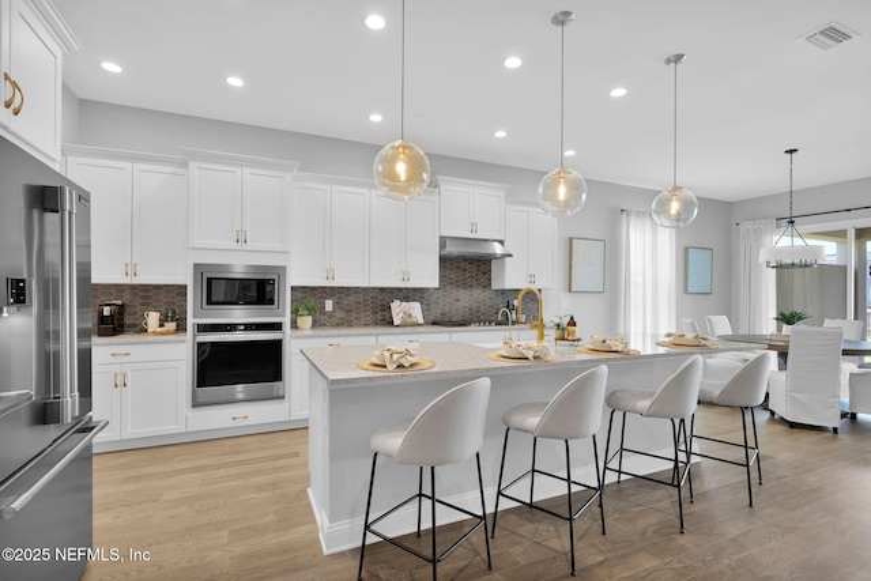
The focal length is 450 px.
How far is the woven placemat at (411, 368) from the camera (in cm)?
208.0
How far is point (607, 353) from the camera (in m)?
2.641
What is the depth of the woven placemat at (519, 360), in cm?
233.2
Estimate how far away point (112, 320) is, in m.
3.580
